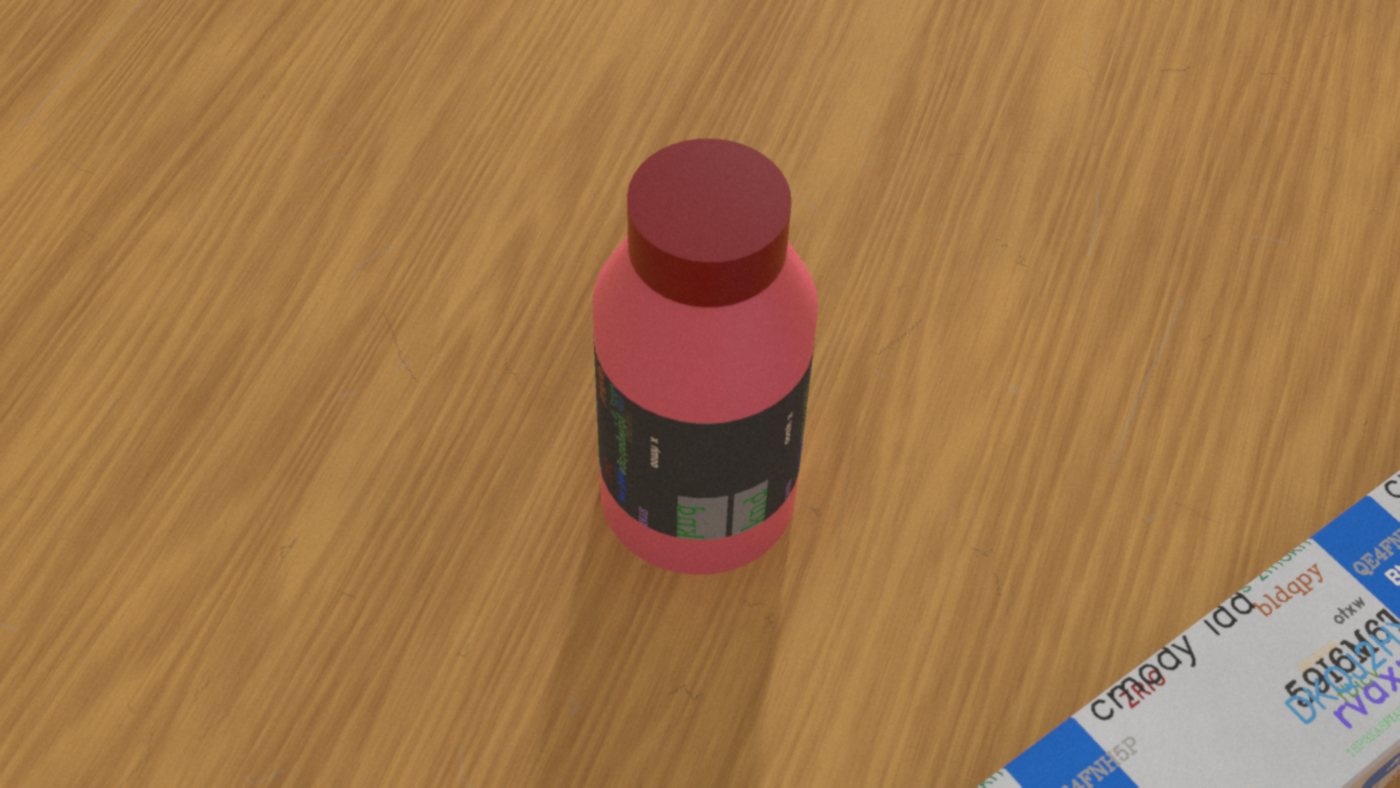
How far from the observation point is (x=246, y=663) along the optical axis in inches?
15.05

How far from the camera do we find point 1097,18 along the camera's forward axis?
19.77 inches

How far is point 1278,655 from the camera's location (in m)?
0.341

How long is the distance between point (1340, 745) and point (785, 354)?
12.4 cm

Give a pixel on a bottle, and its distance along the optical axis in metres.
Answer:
(703,360), 0.338 metres

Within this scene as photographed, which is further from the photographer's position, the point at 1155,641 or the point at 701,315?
the point at 1155,641

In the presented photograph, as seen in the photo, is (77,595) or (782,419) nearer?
(782,419)

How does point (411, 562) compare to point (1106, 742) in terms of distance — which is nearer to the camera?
point (1106, 742)

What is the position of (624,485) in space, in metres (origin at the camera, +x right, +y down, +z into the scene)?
(-0.016, 0.019, 0.380)

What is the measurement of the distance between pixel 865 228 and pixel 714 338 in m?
0.130

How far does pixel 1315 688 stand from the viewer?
337 millimetres

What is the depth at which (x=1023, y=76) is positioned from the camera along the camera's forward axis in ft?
1.603

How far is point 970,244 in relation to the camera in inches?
17.86

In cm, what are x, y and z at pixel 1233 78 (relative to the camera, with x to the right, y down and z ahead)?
(14.4, -8.5, 49.0)

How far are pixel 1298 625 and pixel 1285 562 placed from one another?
0.014 metres

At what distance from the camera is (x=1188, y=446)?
419mm

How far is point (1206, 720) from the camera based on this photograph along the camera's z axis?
33.3cm

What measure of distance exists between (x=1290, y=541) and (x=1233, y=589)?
0.064ft
